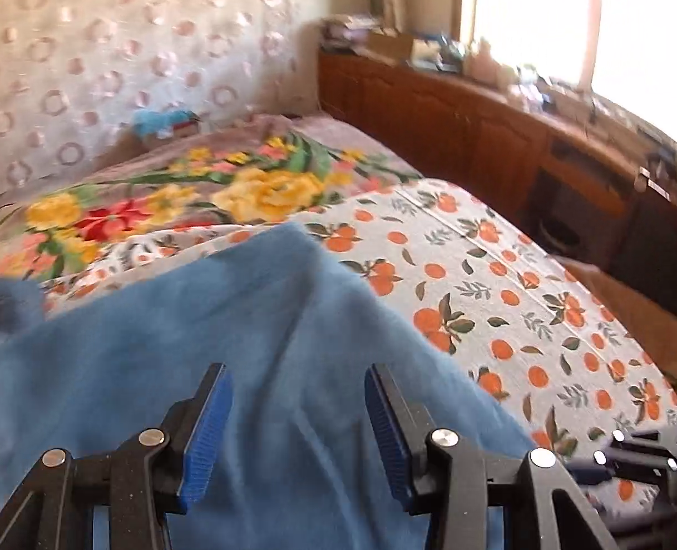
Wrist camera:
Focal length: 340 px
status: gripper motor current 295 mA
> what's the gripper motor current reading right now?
295 mA
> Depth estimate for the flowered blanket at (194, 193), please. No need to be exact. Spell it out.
eighty-eight centimetres
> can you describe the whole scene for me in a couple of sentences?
it's a bedroom seen from above a bed, with a plain blue cloth spread over a white sheet printed with oranges and leaves, and a floral blanket further back. black gripper jaws with blue pads reach in from the bottom, and a cluttered wooden cabinet runs along the right under a bright window. the wall at the back left has a pattern of rings and dots.
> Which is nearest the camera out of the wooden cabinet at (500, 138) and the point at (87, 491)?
the point at (87, 491)
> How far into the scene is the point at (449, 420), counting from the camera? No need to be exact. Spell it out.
seventeen centimetres
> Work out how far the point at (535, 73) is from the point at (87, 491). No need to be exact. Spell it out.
one hundred eighty-two centimetres
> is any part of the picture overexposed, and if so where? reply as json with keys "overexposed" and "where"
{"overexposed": true, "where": "the window at the top right"}
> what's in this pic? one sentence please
a two-jawed gripper with blue pads is held over a blue cloth on a bed with patterned bedding, in a room with wooden cabinets under a window.
